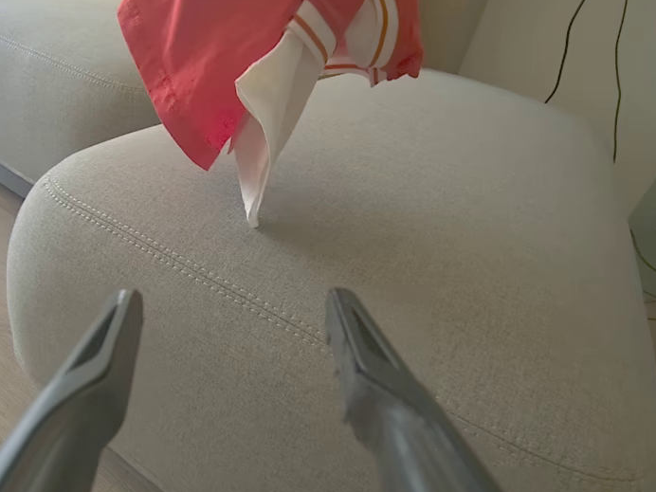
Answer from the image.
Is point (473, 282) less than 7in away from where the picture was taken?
No
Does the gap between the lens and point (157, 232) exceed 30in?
No
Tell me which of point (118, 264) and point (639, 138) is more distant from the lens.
Probably point (639, 138).
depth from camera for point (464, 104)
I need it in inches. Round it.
35in or so.
